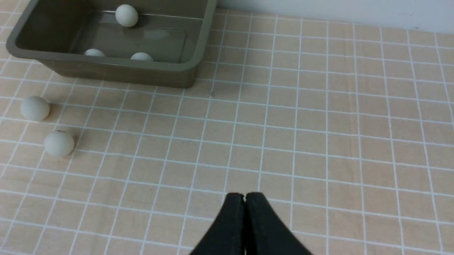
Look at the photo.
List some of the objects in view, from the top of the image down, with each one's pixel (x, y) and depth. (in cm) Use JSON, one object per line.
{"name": "white ball", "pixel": [126, 15], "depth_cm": 60.0}
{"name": "dark brown tray", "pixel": [82, 38], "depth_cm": 60.8}
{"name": "white ball", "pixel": [92, 52], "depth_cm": 54.5}
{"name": "white ball", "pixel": [142, 56], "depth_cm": 53.7}
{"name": "white ball", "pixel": [35, 108], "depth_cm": 50.7}
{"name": "white ball", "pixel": [58, 143], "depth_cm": 47.3}

